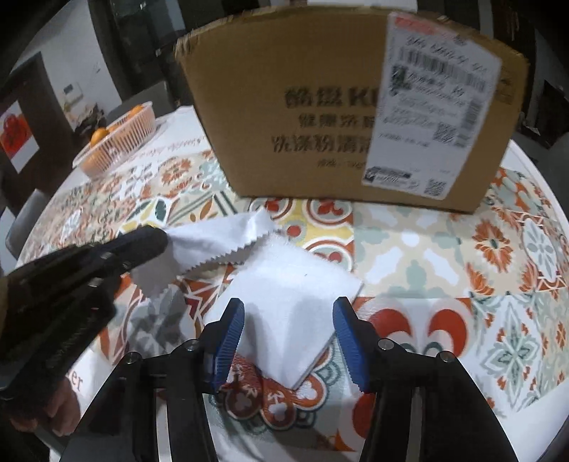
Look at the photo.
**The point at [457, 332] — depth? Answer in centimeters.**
10.2 cm

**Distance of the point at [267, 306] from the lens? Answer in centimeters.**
13.3 cm

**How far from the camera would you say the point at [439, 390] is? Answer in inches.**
1.9 in

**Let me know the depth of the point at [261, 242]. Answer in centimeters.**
15.4 cm

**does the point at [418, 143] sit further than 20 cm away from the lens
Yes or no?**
no

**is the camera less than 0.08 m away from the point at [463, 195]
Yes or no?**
no

